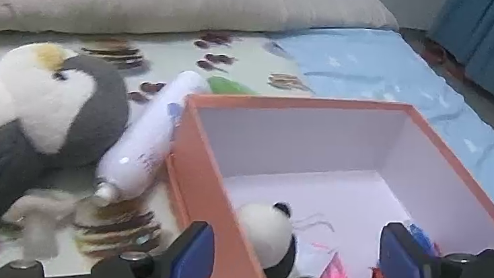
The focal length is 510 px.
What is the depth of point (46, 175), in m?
0.495
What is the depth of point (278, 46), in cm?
89.3
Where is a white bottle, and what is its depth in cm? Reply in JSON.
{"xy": [132, 159], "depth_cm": 49.7}
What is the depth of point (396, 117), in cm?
65.3
